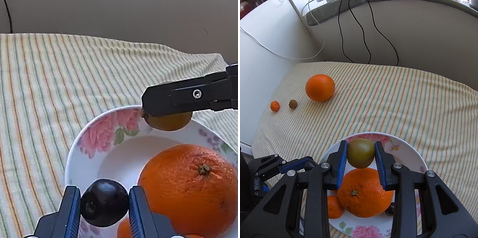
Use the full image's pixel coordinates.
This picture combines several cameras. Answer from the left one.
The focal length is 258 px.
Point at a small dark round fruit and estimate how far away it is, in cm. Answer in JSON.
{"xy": [104, 203], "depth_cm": 10.4}
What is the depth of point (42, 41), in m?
0.312
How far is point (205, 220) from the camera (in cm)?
13.4
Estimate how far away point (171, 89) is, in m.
0.140
